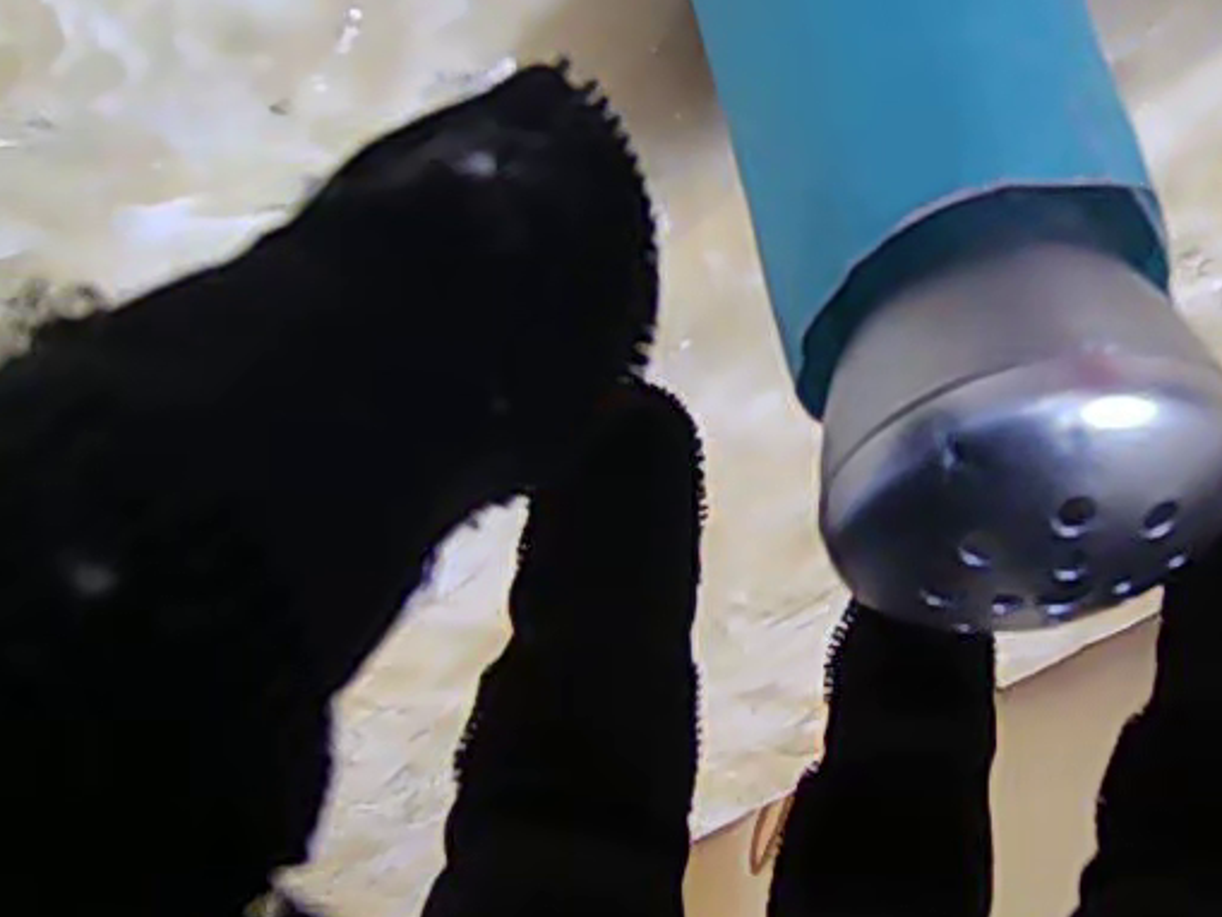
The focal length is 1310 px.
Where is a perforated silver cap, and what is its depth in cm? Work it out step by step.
Pixel: (1045, 459)
Endpoints: (823, 504), (1221, 371)
Apparent size = sqrt((1221 - 823)^2 + (504 - 371)^2) = 420 px
Physical size: about 3.4 cm
Depth = focal length * physical size / apparent size = 1310 * 3.4 / 420 = 10.6 cm
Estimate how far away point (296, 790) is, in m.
0.060
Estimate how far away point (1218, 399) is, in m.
0.107
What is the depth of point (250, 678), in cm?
5.8
